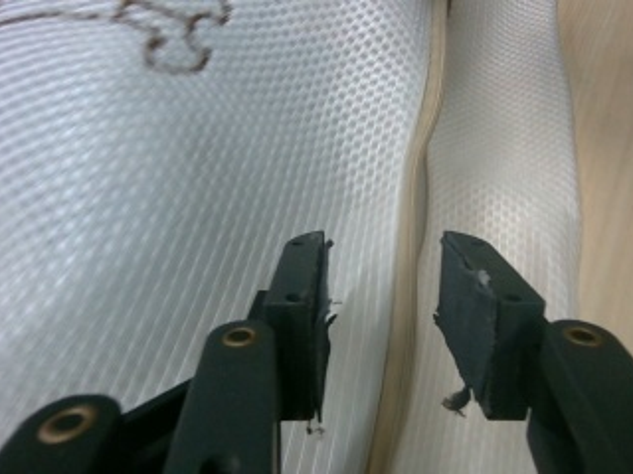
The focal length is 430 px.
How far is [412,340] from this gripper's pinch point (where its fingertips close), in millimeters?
62

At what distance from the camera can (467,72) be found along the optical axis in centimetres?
21.9

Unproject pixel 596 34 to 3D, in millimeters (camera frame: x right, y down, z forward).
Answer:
(157, -114, 227)

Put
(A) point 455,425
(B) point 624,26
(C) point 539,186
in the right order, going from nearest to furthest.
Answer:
(A) point 455,425 → (C) point 539,186 → (B) point 624,26

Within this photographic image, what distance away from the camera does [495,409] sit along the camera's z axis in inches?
3.01

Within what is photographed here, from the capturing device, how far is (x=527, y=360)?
0.07 metres

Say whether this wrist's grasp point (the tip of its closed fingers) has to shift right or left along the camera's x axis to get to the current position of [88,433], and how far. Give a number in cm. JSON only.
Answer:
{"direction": "left", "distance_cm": 4.7}

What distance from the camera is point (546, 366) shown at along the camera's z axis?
0.06 m

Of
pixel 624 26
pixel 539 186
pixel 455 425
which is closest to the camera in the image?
pixel 455 425

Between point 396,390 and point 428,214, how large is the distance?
0.242 feet

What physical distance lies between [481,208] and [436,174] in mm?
25

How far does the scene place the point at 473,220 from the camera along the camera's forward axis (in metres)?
0.18

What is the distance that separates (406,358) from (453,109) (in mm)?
125

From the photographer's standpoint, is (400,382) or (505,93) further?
(505,93)

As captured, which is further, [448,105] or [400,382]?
[448,105]

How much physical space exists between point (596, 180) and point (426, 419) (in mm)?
133

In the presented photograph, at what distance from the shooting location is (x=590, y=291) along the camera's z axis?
16.3 cm

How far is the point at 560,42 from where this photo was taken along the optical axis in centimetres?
22.7

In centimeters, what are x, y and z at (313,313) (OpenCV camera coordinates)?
(0.0, 1.3, 7.6)

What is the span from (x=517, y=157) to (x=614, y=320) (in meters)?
0.08

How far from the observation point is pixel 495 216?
0.583 ft

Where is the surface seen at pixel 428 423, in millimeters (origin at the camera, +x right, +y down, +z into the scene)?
(40, 67, 150)

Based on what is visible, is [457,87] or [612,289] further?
[457,87]

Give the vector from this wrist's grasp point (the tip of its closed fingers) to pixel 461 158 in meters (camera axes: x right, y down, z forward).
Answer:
(0.048, -0.043, 0.082)

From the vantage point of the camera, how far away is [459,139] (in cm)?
19.9

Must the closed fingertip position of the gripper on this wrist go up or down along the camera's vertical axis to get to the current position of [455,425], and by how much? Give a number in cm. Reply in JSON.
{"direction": "down", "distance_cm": 6.0}
